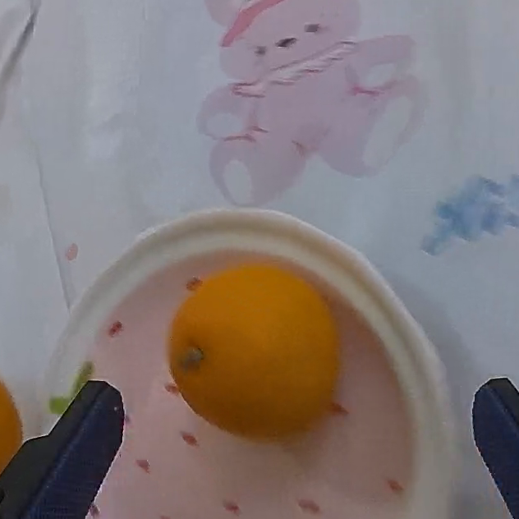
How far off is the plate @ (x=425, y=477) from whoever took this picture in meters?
0.141 m
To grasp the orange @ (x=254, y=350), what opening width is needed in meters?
0.059 m
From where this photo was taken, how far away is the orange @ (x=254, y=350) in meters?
0.154 m
